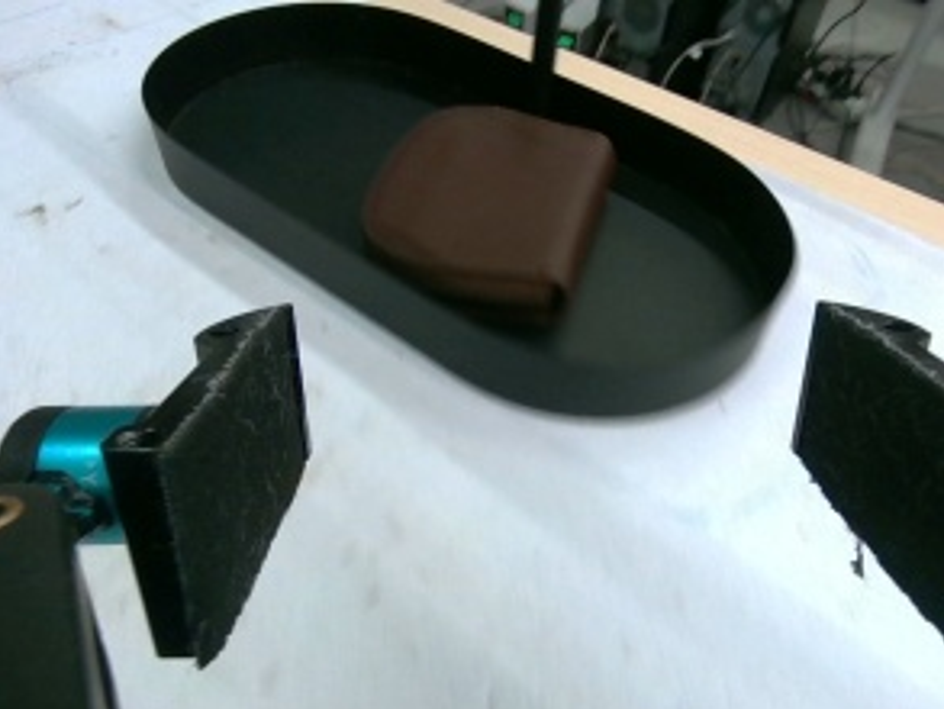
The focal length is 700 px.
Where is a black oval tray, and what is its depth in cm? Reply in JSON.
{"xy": [288, 91], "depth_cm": 35.3}
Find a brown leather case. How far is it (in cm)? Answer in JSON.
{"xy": [484, 204], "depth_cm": 26.0}
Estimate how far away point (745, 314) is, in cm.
27.2
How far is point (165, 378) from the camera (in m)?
0.232
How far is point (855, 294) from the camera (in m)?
0.288
